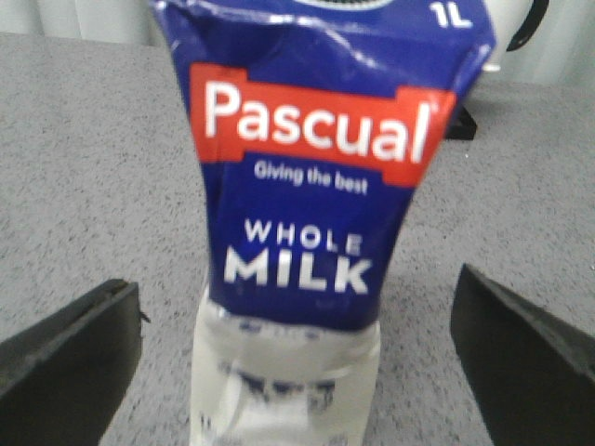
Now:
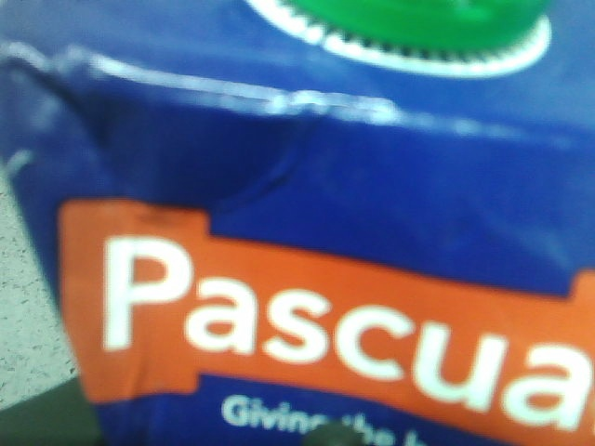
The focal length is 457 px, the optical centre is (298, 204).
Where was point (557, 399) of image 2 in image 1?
moved
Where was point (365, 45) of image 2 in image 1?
out of view
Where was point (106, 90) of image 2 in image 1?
moved
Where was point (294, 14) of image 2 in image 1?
out of view
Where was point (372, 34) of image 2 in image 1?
out of view
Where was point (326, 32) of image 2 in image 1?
out of view
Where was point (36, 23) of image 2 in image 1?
out of view
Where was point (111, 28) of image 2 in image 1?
out of view
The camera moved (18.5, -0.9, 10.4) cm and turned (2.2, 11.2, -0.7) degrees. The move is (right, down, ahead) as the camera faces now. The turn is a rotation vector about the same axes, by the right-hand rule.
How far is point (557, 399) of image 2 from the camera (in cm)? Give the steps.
Same point in image 1: it moved, so can't triangulate
Estimated depth ≈ 3.4 cm
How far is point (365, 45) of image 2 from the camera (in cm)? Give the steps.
Same point in image 1: out of view, so can't triangulate
Estimated depth ≈ 3.2 cm
